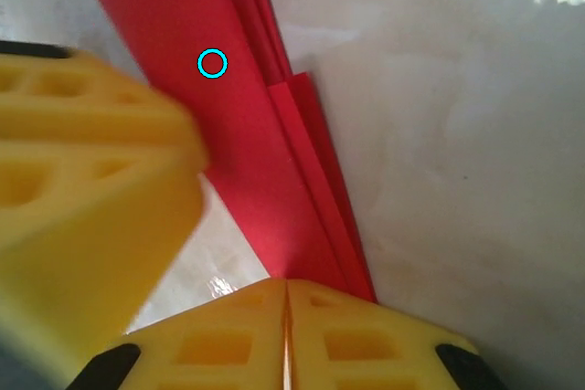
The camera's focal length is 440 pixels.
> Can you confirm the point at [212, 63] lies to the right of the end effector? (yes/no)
No.
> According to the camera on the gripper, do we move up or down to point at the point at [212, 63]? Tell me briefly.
Go up to aim at the point at [212, 63].
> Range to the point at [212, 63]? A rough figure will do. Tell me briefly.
About 3 in.
